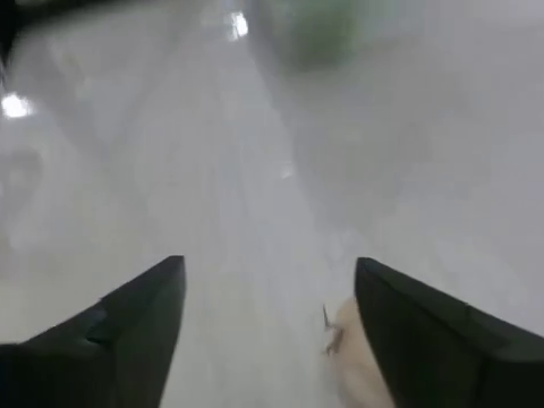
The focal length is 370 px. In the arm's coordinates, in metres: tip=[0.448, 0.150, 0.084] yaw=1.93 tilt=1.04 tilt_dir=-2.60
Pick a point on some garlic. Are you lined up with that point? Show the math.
Garlic: pixel (356, 347)
Going straight down, the gripper lands at: (313, 346)
Gap right in the image ≈ 0.019 m
Gap up in the image ≈ -0.011 m
Image right, in the arm's axes = (cos(yaw), sin(yaw)) = (cos(1.93), sin(1.93)) = (-0.352, 0.936)
Image up, in the arm's axes = (-sin(yaw), cos(yaw)) = (-0.936, -0.352)
Move = gap right · image right + gap up · image up = 0.019 · (-0.352, 0.936) + (-0.011) · (-0.936, -0.352) = (0.004, 0.022) m
New position = tip + move = (0.448, 0.150) + (0.004, 0.022) = (0.452, 0.172) m
Distance to move = √(0.004² + 0.022²) = 0.022 m
Lined up (within 0.02 m)? 0.022 ≥ 0.02, so no
